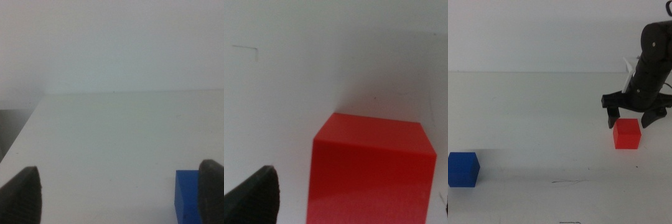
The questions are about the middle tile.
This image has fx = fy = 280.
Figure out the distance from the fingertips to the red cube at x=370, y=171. around 1.4 cm
